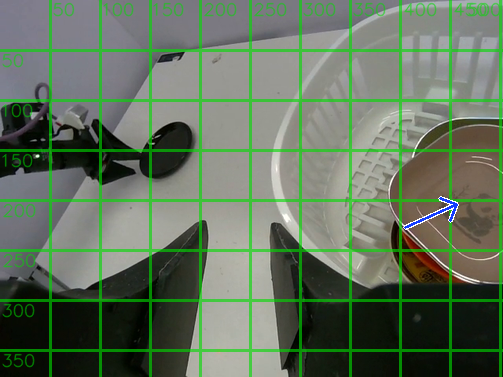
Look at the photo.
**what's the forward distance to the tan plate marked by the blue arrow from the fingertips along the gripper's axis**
10.8 cm.

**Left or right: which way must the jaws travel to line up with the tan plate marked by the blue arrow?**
Right.

